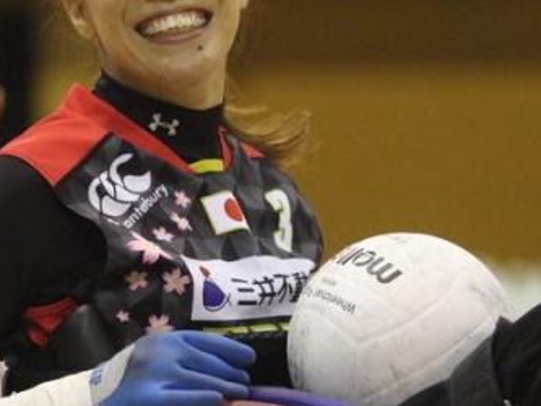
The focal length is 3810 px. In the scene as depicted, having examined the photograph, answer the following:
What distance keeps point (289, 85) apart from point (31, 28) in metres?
1.63

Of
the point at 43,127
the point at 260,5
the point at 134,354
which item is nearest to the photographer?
the point at 134,354

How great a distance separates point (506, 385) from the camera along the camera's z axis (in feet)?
14.1

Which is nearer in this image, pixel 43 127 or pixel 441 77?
pixel 43 127

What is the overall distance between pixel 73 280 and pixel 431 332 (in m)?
0.45

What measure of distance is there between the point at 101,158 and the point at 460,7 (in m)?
18.5

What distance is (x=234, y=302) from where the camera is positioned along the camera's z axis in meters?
4.87

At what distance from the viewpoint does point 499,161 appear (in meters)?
23.5

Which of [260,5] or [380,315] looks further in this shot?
[260,5]

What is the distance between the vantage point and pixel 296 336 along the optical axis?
15.6ft

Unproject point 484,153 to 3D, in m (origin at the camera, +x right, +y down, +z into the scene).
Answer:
(1.32, -0.31, 23.49)

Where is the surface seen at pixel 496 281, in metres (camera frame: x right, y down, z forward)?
(0.29, 0.10, 4.90)

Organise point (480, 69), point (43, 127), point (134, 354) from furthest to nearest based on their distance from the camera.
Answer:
point (480, 69)
point (43, 127)
point (134, 354)

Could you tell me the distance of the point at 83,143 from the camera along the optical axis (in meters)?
4.87

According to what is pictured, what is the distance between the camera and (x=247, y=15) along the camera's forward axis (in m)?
5.81

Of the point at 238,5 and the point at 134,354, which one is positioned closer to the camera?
the point at 134,354

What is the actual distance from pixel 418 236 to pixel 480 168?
18.6 meters

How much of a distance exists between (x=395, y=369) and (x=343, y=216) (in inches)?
739

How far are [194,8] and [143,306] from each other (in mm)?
503

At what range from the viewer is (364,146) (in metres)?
23.5

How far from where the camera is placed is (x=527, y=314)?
4324 millimetres

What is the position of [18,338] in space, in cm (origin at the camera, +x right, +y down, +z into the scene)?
(-32, 17, 478)

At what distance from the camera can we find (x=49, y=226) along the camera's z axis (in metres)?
4.64
